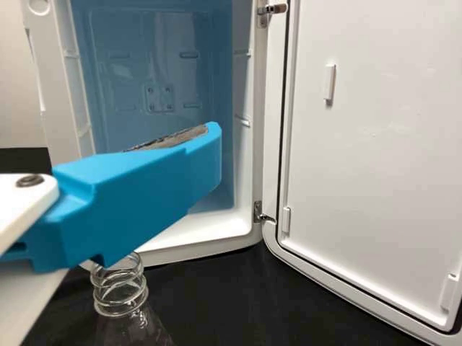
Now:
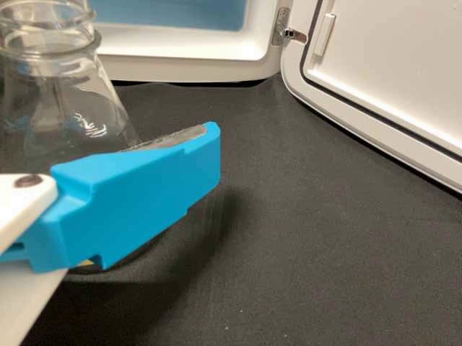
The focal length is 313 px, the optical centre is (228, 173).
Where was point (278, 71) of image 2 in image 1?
[262, 239]
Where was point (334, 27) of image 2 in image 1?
[291, 215]
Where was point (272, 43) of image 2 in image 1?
[254, 221]
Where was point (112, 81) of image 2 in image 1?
[143, 265]
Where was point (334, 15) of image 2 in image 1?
[289, 208]
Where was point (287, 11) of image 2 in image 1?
[260, 203]
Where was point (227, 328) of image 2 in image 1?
out of view
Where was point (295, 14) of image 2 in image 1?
[265, 204]
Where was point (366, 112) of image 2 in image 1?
[326, 272]
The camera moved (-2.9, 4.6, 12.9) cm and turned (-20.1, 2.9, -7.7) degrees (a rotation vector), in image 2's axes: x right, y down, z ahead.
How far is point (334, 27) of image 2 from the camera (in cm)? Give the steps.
Same point in image 1: (291, 215)
Lens distortion: small
Corrected for the turn = (291, 215) rotated by (20.1, -2.9, 7.7) degrees = (276, 111)
Disparity in y = 111 - 27 = 84 px
Pixels from centre = 111 - 173 = -62 px
Depth = (focal length × move down - pixels from centre × move ahead) / disparity = (313 × 4.6 - (-62) × 12.9) / 84 = (1439.8 - (-799.8)) / 84 = 2239.6 / 84 = 26.7 cm
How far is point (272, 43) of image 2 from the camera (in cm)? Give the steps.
Same point in image 1: (254, 221)
Lens distortion: small
Corrected for the turn = (254, 221) rotated by (20.1, -2.9, 7.7) degrees = (239, 112)
Disparity in y = 112 - 43 = 69 px
Pixels from centre = 112 - 173 = -61 px
Depth = (focal length × move down - pixels from centre × move ahead) / disparity = (313 × 4.6 - (-61) × 12.9) / 69 = (1439.8 - (-786.9)) / 69 = 2226.7 / 69 = 32.3 cm
